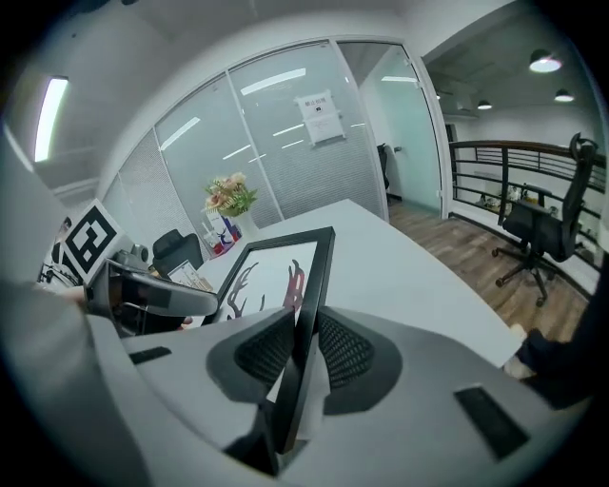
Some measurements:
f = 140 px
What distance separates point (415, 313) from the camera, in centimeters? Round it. About 19 centimeters
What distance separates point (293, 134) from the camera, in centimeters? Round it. About 118 centimeters
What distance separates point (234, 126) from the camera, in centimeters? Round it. About 110 centimeters
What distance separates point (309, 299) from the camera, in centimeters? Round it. About 12 centimeters
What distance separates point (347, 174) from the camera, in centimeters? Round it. About 135 centimeters
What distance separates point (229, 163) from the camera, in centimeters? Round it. About 125 centimeters
